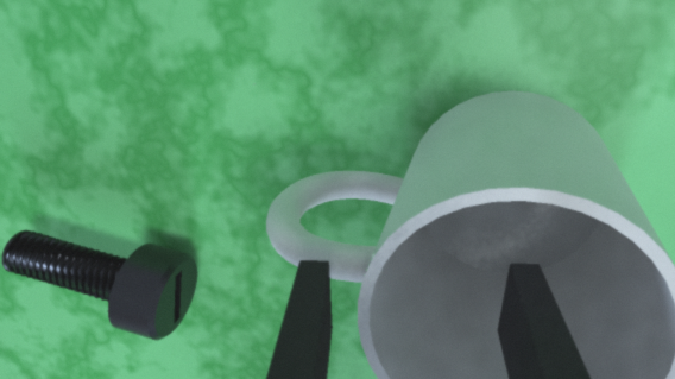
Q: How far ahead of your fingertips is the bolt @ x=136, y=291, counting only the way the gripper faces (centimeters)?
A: Looks like 5.9 cm.
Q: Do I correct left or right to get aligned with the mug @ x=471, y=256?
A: Right, that's it.
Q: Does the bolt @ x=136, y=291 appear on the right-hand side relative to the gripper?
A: Nope
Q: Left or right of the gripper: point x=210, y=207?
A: Left, as far as I can tell.
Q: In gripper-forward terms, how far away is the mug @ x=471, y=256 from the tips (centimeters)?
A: 6.7 cm.
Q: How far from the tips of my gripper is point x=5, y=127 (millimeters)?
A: Roughly 212 mm.
